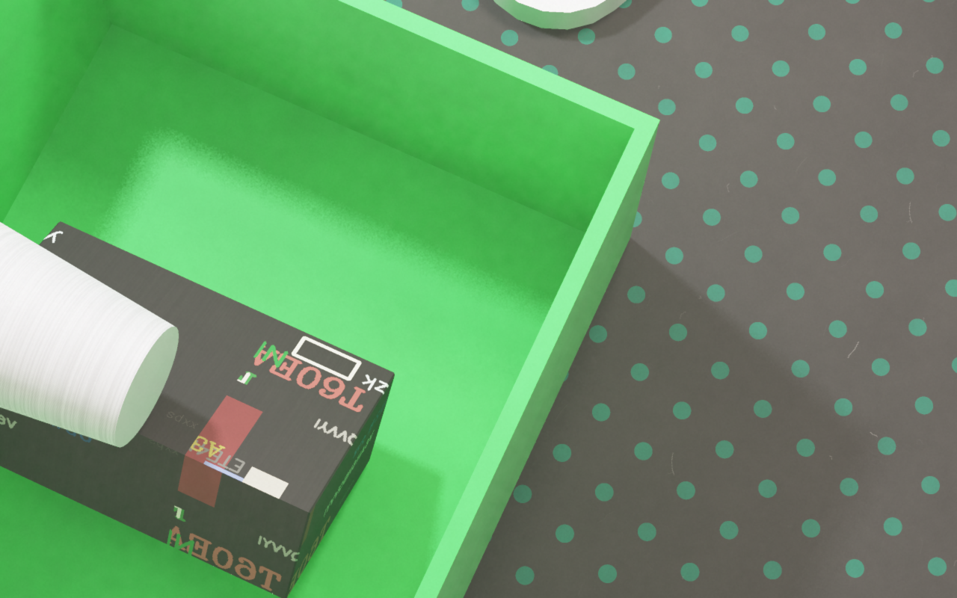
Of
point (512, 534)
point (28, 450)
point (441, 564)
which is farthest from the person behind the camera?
point (512, 534)

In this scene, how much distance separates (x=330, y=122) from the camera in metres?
1.07

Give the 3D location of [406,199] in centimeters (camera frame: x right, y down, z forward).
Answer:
(-3.7, -5.0, 106.0)

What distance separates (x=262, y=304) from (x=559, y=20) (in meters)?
0.21

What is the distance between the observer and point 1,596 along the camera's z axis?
3.298 ft

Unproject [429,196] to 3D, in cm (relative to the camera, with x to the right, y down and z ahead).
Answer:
(-2.5, -5.2, 106.1)

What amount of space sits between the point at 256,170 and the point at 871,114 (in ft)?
1.04

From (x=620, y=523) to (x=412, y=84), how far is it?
0.782 feet

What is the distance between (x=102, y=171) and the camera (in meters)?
1.06

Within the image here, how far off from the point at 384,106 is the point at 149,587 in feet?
0.85

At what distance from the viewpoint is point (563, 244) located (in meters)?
1.05

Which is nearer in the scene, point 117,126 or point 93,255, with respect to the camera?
point 93,255

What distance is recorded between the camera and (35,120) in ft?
3.41

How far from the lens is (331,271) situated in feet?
3.44

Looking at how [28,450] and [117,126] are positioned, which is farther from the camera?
[117,126]

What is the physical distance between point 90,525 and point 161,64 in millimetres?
242

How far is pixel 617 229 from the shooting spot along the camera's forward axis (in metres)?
0.94

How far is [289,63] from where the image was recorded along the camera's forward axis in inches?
40.06

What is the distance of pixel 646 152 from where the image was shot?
0.90 m

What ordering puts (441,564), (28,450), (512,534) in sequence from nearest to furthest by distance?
(441,564) < (28,450) < (512,534)

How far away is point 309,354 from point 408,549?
113 mm

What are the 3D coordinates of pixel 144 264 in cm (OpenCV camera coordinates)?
(-15.8, -1.6, 98.8)
